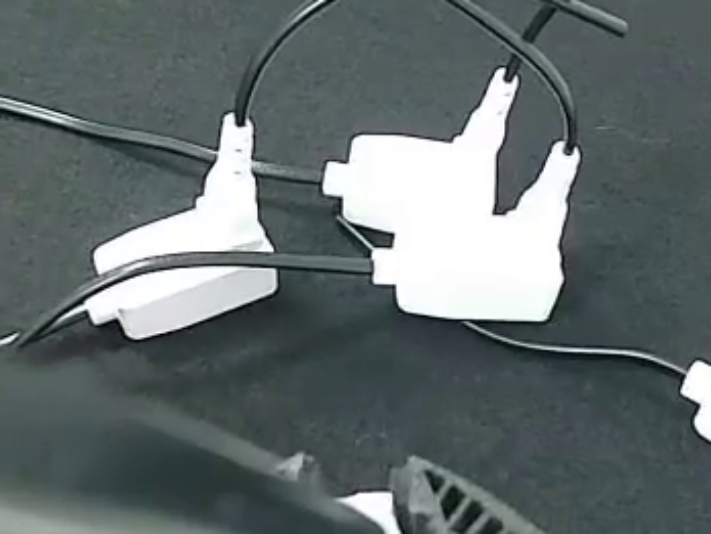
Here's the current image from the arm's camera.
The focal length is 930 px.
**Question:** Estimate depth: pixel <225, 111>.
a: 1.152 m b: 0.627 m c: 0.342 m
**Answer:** c

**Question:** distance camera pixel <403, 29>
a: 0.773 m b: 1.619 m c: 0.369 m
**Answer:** c

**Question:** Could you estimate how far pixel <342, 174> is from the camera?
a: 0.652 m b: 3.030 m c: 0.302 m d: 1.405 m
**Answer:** c

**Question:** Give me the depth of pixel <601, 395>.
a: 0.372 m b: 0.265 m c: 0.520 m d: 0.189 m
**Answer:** b

